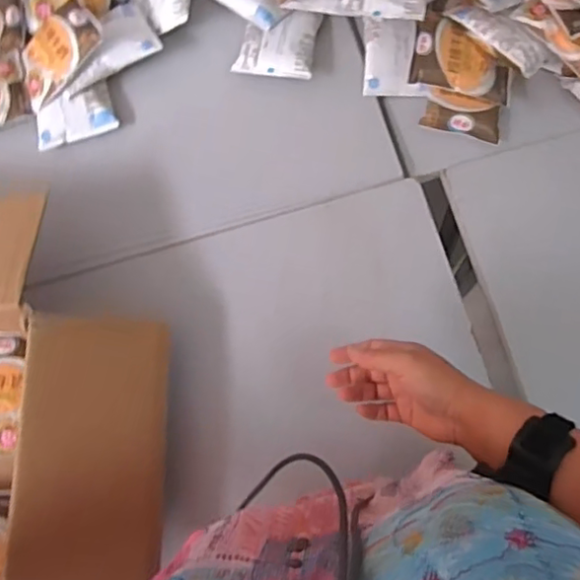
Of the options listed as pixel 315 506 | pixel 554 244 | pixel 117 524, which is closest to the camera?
pixel 315 506

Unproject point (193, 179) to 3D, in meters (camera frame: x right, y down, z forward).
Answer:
(-0.114, -0.135, 0.740)

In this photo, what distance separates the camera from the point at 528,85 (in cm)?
74.4

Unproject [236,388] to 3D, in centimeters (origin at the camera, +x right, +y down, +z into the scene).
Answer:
(-5.7, 10.6, 67.5)

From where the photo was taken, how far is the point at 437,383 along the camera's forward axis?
485 millimetres

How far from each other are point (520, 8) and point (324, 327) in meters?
0.43

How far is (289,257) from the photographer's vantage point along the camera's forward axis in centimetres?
70.3

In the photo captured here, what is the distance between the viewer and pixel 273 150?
0.73 meters

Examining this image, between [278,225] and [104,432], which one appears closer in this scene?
[104,432]

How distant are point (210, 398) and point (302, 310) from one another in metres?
0.14

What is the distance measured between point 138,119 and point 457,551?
650 millimetres

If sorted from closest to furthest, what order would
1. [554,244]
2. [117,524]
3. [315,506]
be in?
[315,506] < [117,524] < [554,244]

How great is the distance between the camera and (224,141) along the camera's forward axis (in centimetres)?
74.0

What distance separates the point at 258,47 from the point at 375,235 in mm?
277

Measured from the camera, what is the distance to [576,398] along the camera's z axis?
0.67 metres

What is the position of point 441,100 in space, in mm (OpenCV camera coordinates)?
(184, -230, 710)

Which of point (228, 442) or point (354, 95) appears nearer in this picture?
point (228, 442)

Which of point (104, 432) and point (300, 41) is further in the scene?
point (300, 41)

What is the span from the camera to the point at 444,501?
31.4 centimetres

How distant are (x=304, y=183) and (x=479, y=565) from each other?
0.52m

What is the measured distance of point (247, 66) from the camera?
29.37 inches

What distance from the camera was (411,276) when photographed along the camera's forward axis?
69.0 cm

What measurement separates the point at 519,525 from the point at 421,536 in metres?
0.05
